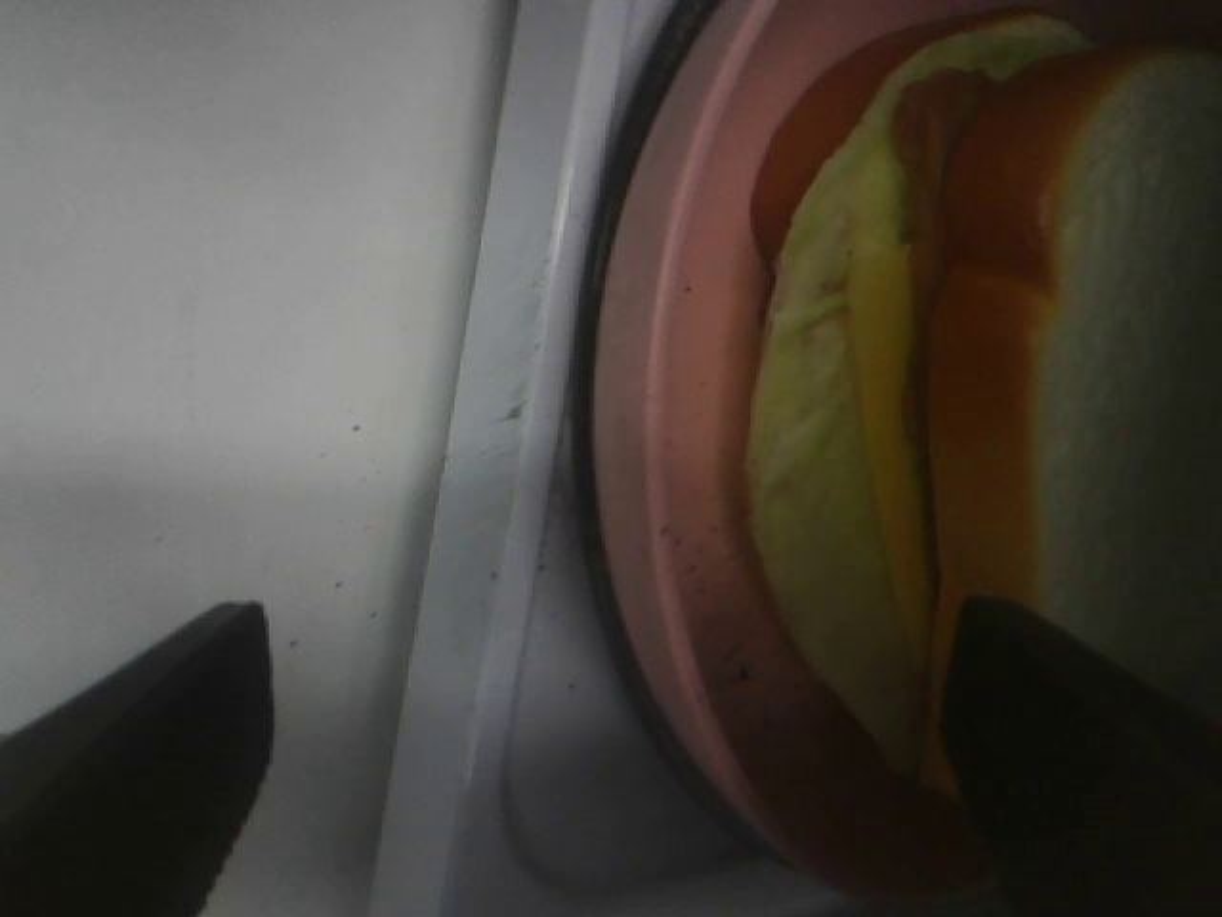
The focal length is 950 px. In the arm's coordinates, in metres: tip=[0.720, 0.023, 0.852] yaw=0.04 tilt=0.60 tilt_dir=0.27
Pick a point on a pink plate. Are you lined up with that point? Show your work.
Pink plate: at (766, 730)
Where the gripper would land if lowered straight down: (338, 478)
Offset right in the picture ~ 0.063 m
Offset up in the picture ~ -0.048 m
Picture right, in the arm's axes = (cos(yaw), sin(yaw)) = (cos(0.04), sin(0.04)) = (0.999, 0.040)
Picture up, in the arm's axes = (-sin(yaw), cos(yaw)) = (-0.040, 0.999)
Move = offset right * picture right + offset up * picture up = 0.063 * (0.999, 0.040) + (-0.048) * (-0.040, 0.999) = (0.065, -0.045) m
Target = tip + move = (0.720, 0.023) + (0.065, -0.045) = (0.785, -0.022) m
Length of the move = sqrt(0.065**2 + (-0.045)**2) = 0.079 m
Lined up (within 0.02 m)? 0.079 >= 0.02, so no
